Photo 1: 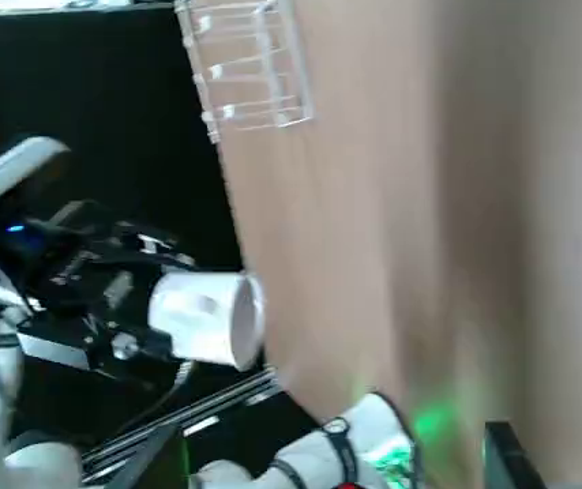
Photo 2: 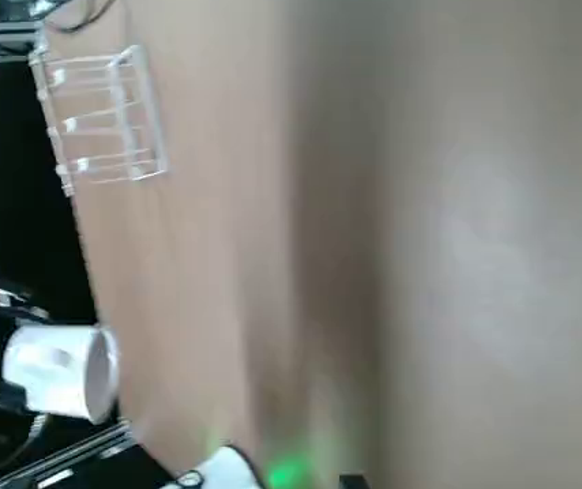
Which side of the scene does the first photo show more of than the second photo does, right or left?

left

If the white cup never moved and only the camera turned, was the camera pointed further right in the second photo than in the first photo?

yes

